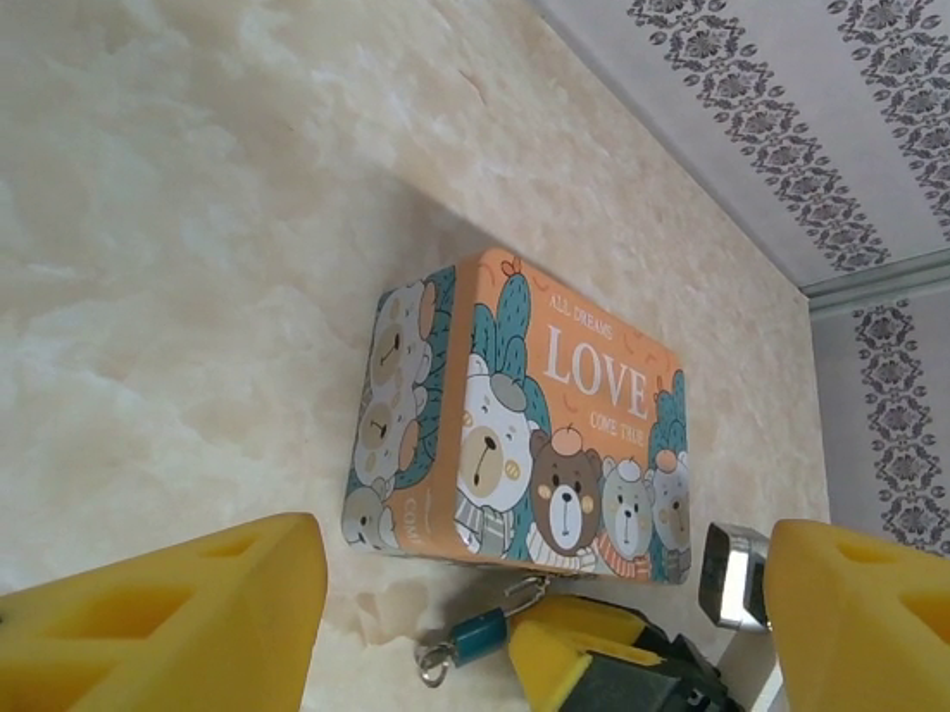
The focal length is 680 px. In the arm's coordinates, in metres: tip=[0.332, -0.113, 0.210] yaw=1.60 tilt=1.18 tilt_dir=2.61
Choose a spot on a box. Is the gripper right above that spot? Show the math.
Box: pixel (523, 419)
Where the gripper would land: (36, 584)
Error right in the picture ≈ 0.134 m
Error up in the picture ≈ 0.069 m
Picture right, in the arm's axes = (cos(yaw), sin(yaw)) = (cos(1.60), sin(1.60)) = (-0.029, 1.000)
Picture up, in the arm's axes = (-sin(yaw), cos(yaw)) = (-1.000, -0.029)
Move = error right * picture right + error up * picture up = 0.134 * (-0.029, 1.000) + 0.069 * (-1.000, -0.029) = (-0.073, 0.132) m
Goal = tip + move = (0.332, -0.113) + (-0.073, 0.132) = (0.259, 0.019) m
Distance to move = sqrt((-0.073)^2 + 0.132^2) = 0.151 m
Lined up (within 0.02 m)? 0.151 >= 0.02, so no
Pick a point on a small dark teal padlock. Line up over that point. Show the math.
Small dark teal padlock: pixel (480, 635)
Where the gripper would land: (36, 584)
Error right in the picture ≈ 0.176 m
Error up in the picture ≈ -0.013 m
Picture right, in the arm's axes = (cos(yaw), sin(yaw)) = (cos(1.60), sin(1.60)) = (-0.029, 1.000)
Picture up, in the arm's axes = (-sin(yaw), cos(yaw)) = (-1.000, -0.029)
Move = error right * picture right + error up * picture up = 0.176 * (-0.029, 1.000) + (-0.013) * (-1.000, -0.029) = (0.008, 0.176) m
Goal = tip + move = (0.332, -0.113) + (0.008, 0.176) = (0.340, 0.063) m
Distance to move = sqrt(0.008^2 + 0.176^2) = 0.176 m
Lined up already (within 0.02 m)? 0.176 >= 0.02, so no
